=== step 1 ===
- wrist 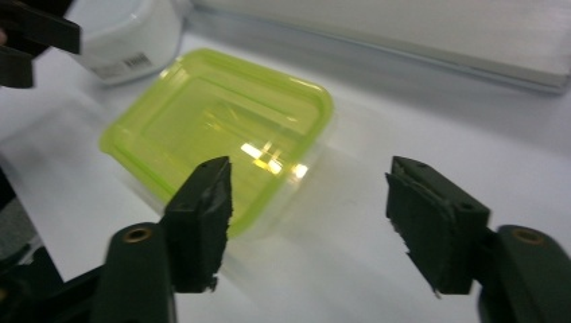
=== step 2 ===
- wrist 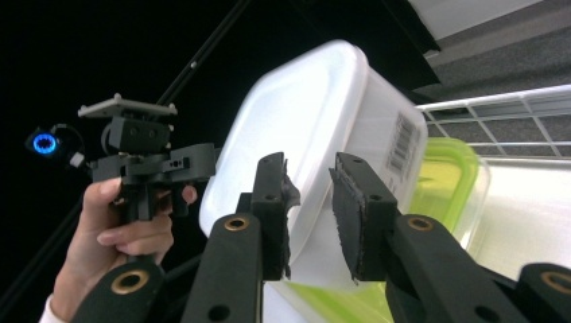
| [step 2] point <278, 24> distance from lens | 1276 mm |
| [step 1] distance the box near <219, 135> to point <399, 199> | 186 mm |
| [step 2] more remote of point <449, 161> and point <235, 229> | point <449, 161> |
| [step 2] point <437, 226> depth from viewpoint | 67 mm |
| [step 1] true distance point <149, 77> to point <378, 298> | 315 mm |
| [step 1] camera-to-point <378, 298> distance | 156 mm |
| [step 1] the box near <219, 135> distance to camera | 249 mm |
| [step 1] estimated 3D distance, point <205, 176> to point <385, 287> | 123 mm |
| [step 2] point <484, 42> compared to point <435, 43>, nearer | point <484, 42> |
